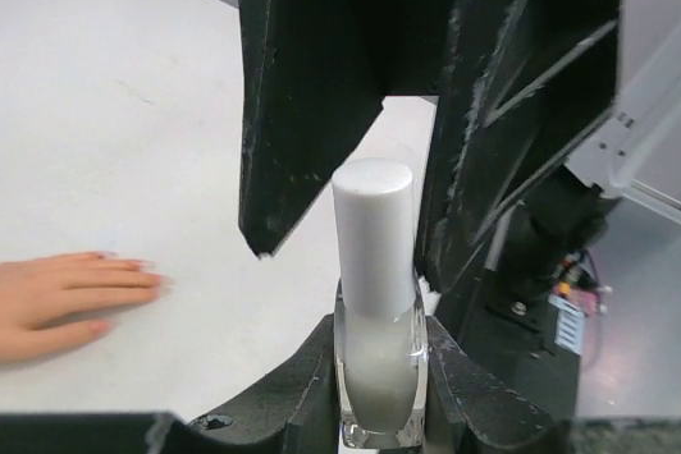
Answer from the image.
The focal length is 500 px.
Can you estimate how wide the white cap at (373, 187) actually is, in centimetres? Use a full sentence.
The real width of the white cap at (373, 187) is roughly 1.6 cm.
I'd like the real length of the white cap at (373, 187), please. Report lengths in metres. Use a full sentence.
From one end to the other, the white cap at (373, 187) is roughly 0.035 m.
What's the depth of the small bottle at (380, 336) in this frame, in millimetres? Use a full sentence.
Looking through the camera, the small bottle at (380, 336) is about 114 mm away.
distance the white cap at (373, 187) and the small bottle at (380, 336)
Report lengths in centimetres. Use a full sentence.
The Euclidean distance from the white cap at (373, 187) to the small bottle at (380, 336) measures 3.7 cm.
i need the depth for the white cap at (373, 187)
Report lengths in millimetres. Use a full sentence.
In this image, the depth of the white cap at (373, 187) is roughly 94 mm.
